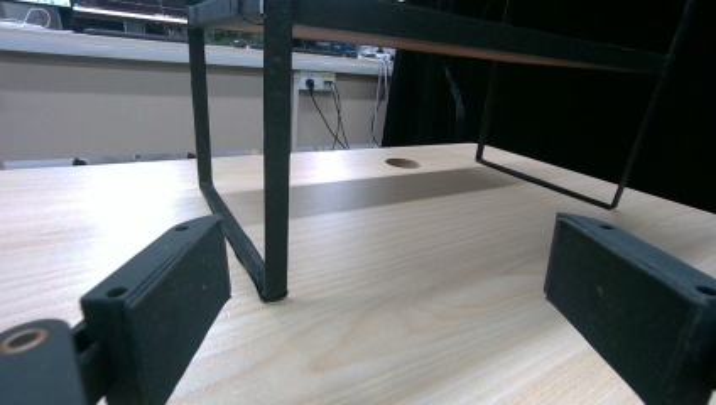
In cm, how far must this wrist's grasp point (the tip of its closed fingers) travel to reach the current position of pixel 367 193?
21.3

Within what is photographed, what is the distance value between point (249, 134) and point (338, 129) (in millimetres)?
386

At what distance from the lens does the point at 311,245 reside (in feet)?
0.758

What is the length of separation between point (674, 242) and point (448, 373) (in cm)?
27.2

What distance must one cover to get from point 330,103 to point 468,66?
1.860ft

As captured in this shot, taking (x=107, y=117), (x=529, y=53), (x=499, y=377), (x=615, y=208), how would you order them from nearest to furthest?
(x=499, y=377) < (x=529, y=53) < (x=615, y=208) < (x=107, y=117)

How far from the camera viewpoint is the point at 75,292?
17.5cm

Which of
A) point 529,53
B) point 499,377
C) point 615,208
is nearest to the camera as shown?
point 499,377

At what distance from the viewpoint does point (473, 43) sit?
0.211 m

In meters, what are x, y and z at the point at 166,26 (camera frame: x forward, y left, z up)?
(1.530, 0.803, 0.745)

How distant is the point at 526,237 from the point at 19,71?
1.446 meters

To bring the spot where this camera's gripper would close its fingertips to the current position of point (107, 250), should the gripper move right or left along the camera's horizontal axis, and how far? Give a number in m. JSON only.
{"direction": "left", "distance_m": 0.155}

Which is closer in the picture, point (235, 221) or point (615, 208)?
point (235, 221)

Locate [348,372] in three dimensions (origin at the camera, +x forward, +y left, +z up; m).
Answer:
(0.141, 0.003, -0.065)

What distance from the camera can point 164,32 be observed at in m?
1.537

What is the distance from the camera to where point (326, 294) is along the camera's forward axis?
186 millimetres

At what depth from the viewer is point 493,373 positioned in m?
0.145

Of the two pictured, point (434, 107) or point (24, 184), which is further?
point (434, 107)

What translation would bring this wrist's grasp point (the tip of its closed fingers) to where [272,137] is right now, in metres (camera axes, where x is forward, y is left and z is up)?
(0.036, 0.044, 0.034)

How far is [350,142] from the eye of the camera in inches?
65.31

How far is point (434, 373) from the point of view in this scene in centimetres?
14.3

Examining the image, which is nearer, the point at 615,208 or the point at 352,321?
the point at 352,321

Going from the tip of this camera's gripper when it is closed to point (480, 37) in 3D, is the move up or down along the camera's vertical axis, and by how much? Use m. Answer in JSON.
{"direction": "up", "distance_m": 0.104}

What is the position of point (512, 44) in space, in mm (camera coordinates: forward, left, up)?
(228, -97, 99)

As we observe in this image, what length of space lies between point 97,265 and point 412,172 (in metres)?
0.295

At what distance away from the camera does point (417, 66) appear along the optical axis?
155.3 cm

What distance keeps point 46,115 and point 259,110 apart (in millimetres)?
661
